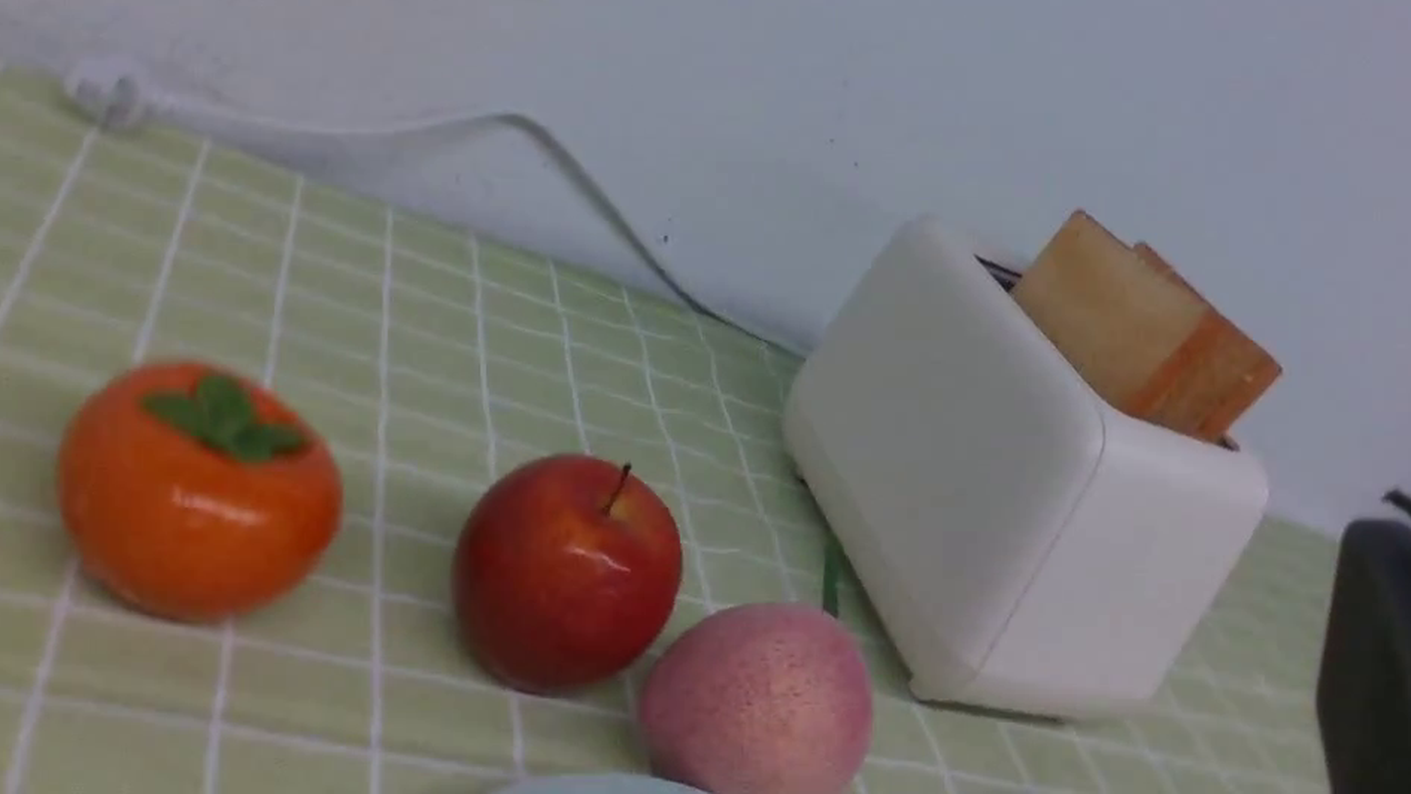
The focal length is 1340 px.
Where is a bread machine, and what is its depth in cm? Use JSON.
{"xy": [986, 496], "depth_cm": 58.5}
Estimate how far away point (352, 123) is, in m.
0.77
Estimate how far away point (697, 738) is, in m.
0.46
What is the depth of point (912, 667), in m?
0.60
